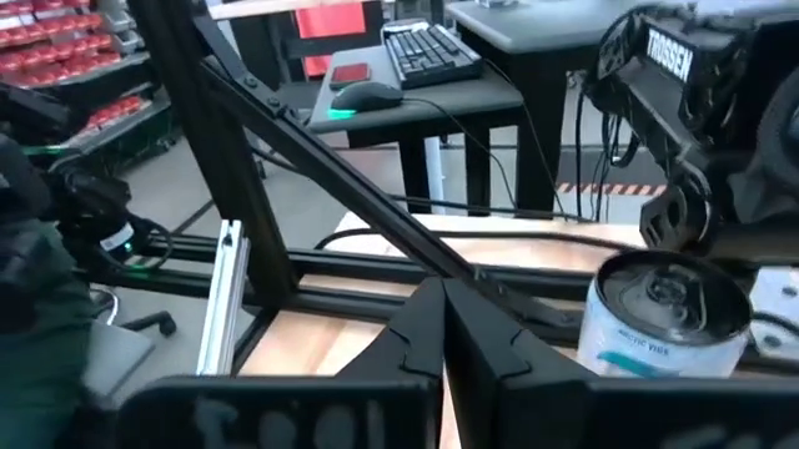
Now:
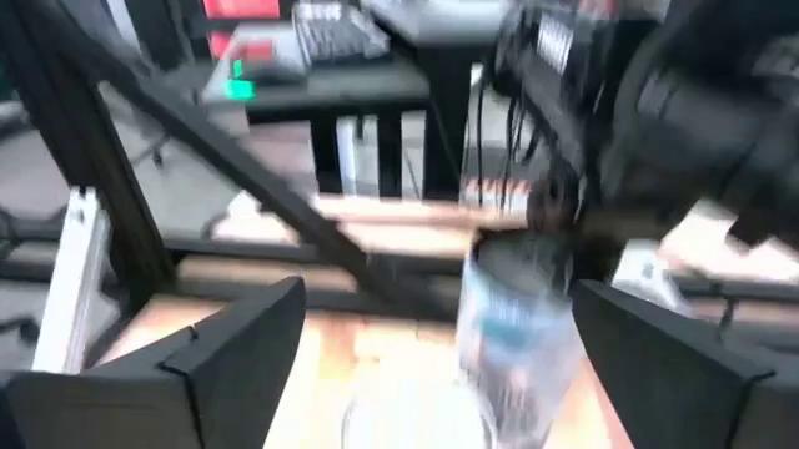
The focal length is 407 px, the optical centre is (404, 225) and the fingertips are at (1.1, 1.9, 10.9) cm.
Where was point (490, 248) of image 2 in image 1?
[615, 273]
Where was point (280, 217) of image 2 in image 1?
[387, 234]
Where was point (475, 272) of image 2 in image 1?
[601, 299]
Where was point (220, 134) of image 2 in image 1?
[337, 160]
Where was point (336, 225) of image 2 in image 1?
[441, 242]
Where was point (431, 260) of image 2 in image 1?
[535, 274]
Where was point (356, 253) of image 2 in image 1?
[463, 269]
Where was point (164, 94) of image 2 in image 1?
[296, 130]
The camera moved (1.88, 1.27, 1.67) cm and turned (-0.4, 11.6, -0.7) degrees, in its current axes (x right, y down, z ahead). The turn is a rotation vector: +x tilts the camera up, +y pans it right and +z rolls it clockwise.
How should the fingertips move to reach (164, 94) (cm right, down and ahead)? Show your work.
Match in image 1: (296, 130)
Lens distortion: small, but the shift is too small to rely on once the turn is undone
Estimated depth ~ 25.4 cm
Right of the camera ~ -15.2 cm
Down from the camera ~ -8.3 cm
Offset = (right, down, depth) - fingertips = (-15.2, -8.3, 25.4) - (1.1, 1.9, 10.9) = (-16.3, -10.2, 14.5) cm
Between the fingers? no
